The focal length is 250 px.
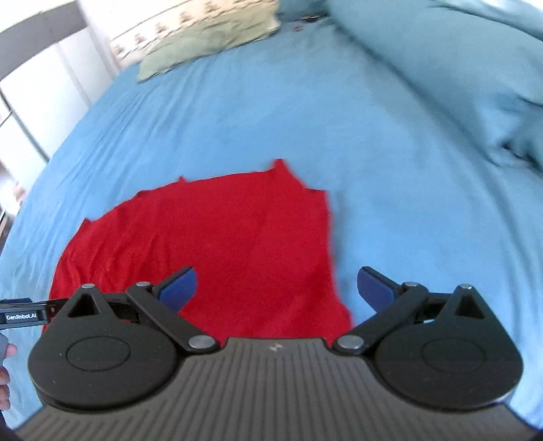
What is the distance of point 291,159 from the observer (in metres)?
0.356

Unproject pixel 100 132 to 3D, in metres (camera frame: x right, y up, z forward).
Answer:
(-0.572, 0.268, 0.646)

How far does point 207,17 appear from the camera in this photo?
971 mm

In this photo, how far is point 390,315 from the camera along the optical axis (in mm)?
69

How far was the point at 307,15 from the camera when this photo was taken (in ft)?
2.857

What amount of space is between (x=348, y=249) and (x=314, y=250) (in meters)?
0.036

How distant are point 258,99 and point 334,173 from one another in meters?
0.292

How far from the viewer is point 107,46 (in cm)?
106.6

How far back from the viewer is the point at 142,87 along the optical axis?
0.831 metres

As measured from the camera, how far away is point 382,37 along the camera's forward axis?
458mm

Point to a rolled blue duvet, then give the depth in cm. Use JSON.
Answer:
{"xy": [457, 61], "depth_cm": 26.5}

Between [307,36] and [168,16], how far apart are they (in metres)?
0.803

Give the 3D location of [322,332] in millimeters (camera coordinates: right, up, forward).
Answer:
(41, -102, 201)

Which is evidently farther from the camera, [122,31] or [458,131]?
[122,31]

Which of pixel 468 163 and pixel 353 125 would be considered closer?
pixel 468 163

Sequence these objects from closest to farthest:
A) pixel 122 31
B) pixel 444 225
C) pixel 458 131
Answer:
pixel 444 225
pixel 458 131
pixel 122 31

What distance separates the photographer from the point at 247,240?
0.906 ft

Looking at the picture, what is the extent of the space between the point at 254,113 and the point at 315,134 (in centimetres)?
15.2
